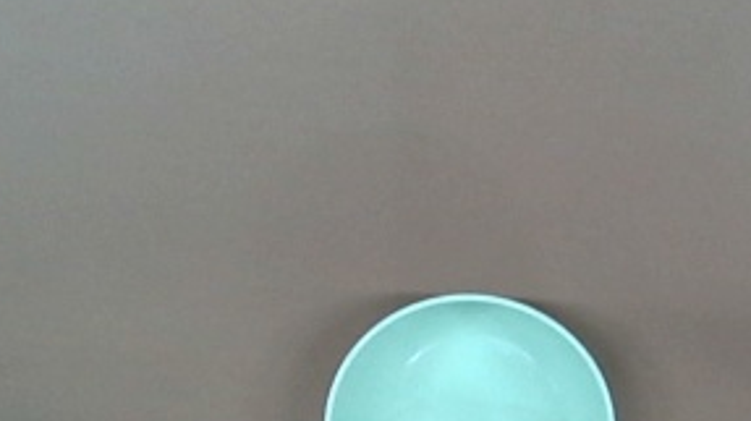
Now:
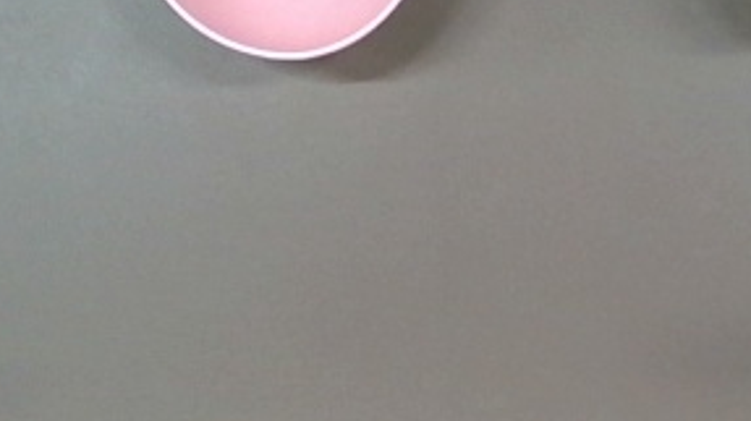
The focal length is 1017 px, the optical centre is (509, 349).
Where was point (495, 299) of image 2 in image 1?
[454, 216]
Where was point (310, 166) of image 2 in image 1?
[262, 52]
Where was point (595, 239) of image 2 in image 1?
[567, 159]
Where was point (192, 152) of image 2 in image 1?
[134, 26]
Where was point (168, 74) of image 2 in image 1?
out of view
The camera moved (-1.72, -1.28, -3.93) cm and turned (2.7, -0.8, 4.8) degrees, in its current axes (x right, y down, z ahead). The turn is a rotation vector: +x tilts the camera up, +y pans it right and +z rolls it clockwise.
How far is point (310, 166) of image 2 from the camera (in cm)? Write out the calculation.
Same point in image 1: (262, 52)
Lens distortion: small
Without the rotation = (262, 52) rotated by (-2.7, 0.8, -4.8) degrees = (258, 125)
Shift in x = 258 - 310 = -52 px
Pixels from centre = 258 - 509 = -251 px
Depth = (focal length × move right - pixels from centre × move ahead) / shift = (1017 × (-1.72) - (-251) × (-3.93)) / (-52) = (-1749.24 - 986.43) / (-52) = -2735.67 / (-52) = 52.6 cm
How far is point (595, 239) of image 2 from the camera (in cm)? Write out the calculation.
Same point in image 1: (567, 159)
Lens distortion: small
Without the rotation = (567, 159) rotated by (-2.7, 0.8, -4.8) degrees = (567, 203)
Shift in y = 203 - 239 = -36 px
Pixels from centre = 203 - 349 = -146 px
Depth = (focal length × move down - pixels from centre × move ahead) / shift = (1017 × (-1.28) - (-146) × (-3.93)) / (-36) = (-1301.76 - 573.78) / (-36) = -1875.54 / (-36) = 52.1 cm
